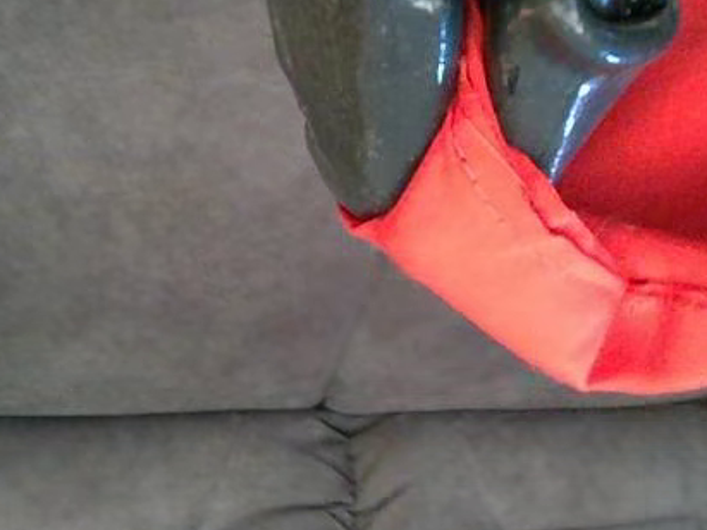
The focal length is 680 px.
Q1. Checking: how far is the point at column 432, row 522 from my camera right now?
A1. 0.668 meters

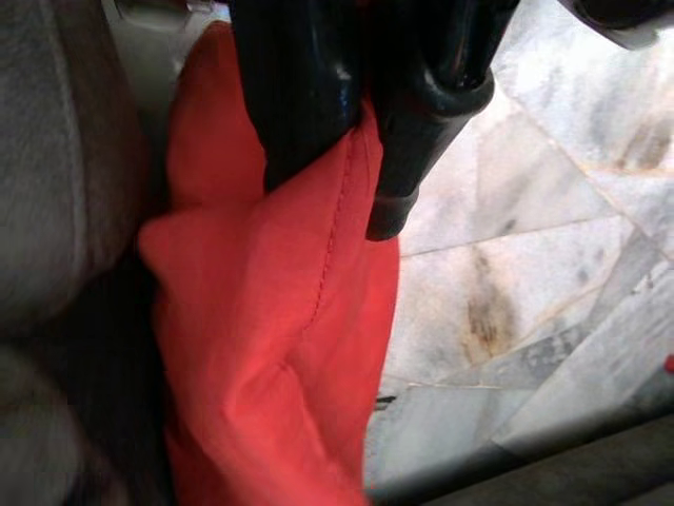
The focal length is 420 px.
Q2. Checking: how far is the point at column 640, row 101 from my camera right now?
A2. 0.681 meters

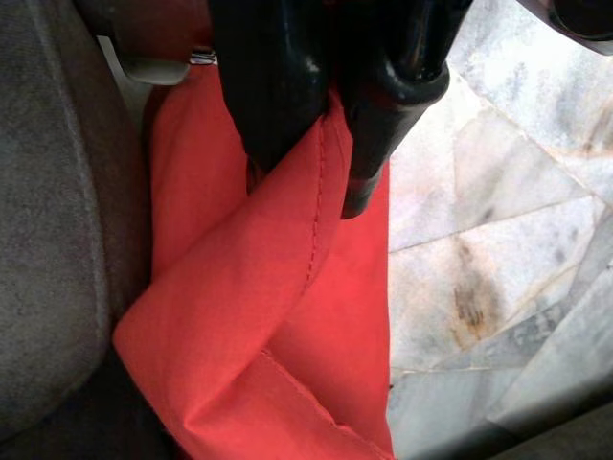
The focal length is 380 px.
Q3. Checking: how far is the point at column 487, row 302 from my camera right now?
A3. 0.751 meters

